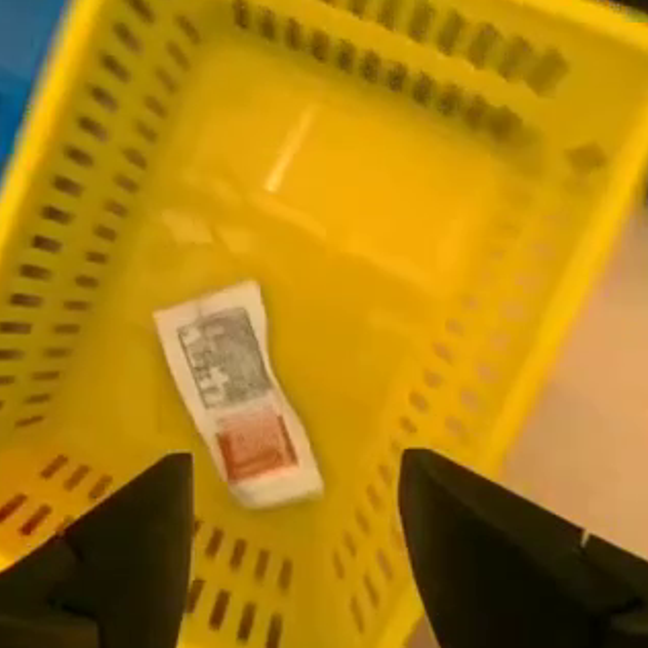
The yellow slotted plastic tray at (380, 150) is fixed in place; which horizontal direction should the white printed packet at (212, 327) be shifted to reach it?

right

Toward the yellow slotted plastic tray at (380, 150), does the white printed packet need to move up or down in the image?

up

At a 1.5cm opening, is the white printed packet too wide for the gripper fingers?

Yes.

